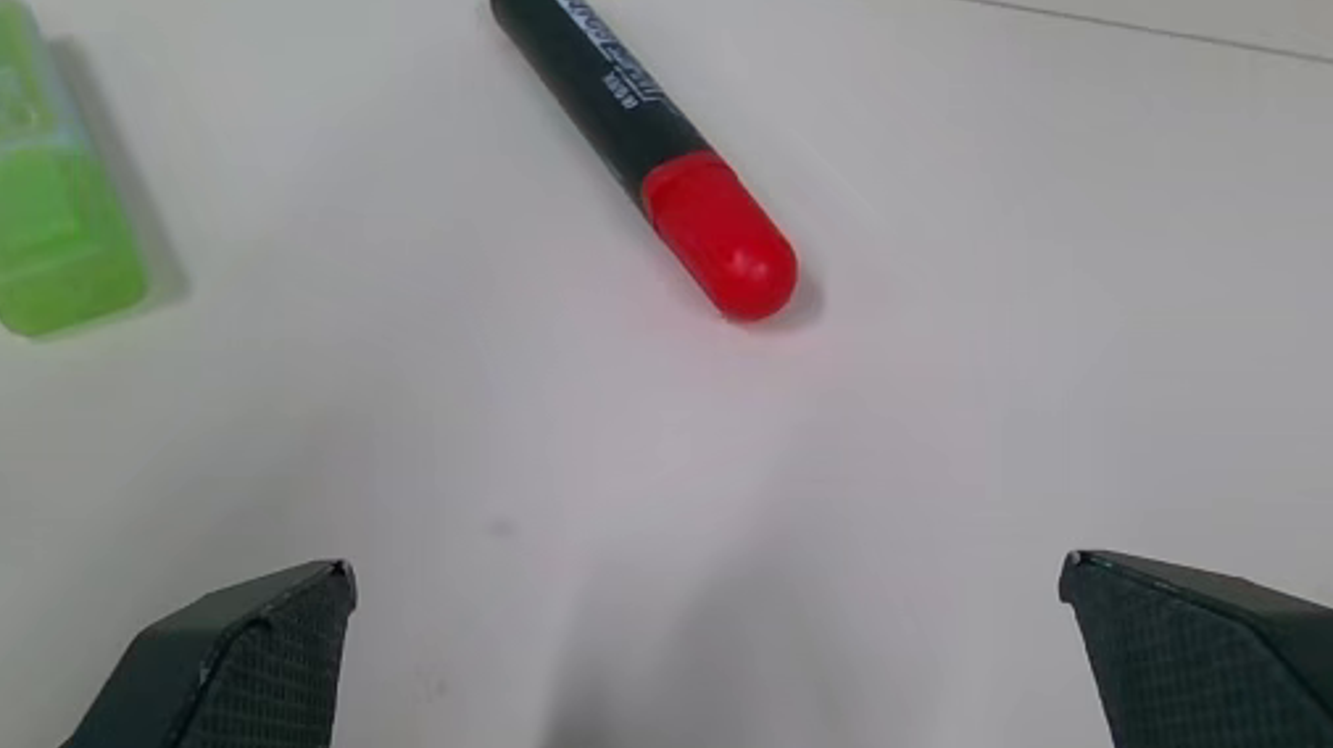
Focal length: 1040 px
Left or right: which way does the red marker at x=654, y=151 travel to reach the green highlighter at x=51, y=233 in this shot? left
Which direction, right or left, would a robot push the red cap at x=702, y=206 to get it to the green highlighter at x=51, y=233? left
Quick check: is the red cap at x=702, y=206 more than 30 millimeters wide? No.
